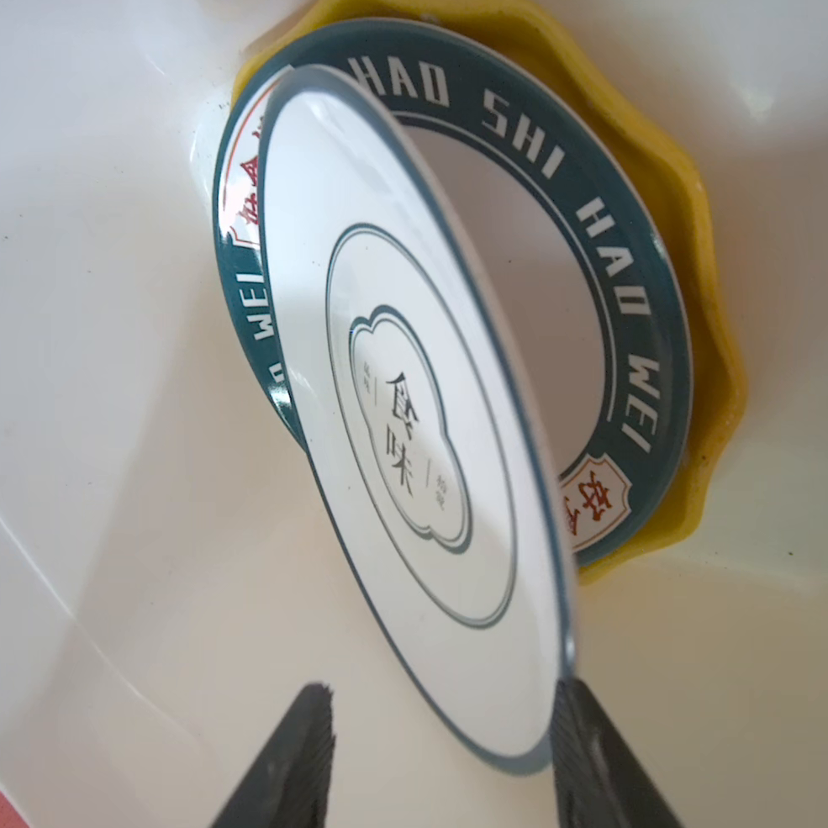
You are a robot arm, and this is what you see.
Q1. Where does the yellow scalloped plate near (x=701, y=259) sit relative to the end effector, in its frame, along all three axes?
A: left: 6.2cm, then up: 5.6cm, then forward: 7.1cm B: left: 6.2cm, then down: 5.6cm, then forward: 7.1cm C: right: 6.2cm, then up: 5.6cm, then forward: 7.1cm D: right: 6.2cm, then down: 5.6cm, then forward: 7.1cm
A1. C

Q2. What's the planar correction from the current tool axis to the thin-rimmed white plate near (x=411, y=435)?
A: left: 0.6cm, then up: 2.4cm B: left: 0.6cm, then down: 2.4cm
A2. A

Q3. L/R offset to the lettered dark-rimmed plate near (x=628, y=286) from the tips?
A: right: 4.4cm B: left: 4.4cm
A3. A

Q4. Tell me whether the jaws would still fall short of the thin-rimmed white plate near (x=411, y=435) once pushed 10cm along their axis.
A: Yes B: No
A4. B

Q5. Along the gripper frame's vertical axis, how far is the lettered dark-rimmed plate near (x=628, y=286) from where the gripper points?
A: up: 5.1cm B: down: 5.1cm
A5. A

